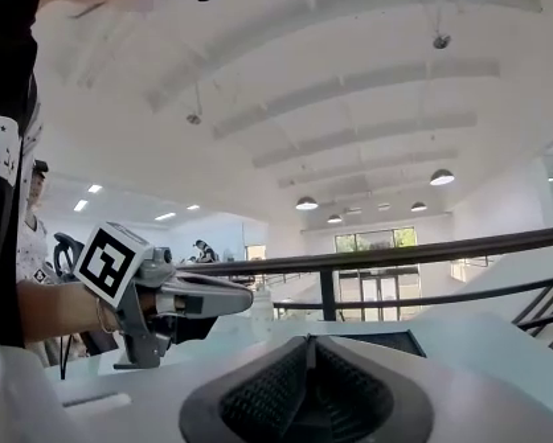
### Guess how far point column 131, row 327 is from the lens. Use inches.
6.4 inches

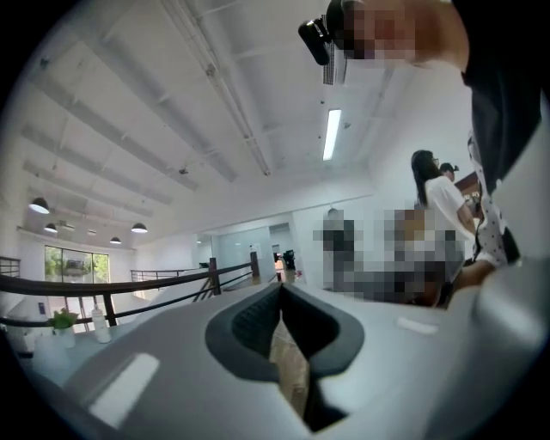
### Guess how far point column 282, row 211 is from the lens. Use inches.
139.1 inches

